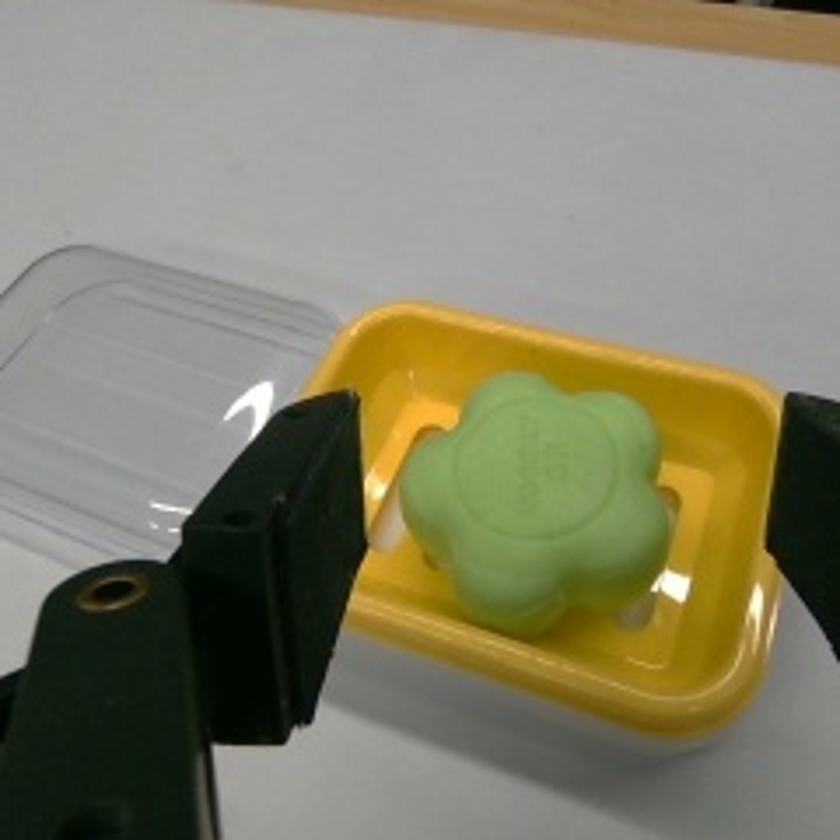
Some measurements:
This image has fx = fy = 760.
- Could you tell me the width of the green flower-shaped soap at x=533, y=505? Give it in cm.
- About 5.9 centimeters
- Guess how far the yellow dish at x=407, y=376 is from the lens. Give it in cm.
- About 23.2 centimeters
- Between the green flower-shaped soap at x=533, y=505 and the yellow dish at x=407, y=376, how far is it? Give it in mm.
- About 78 millimeters
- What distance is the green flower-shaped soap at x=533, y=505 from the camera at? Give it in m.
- About 0.170 meters
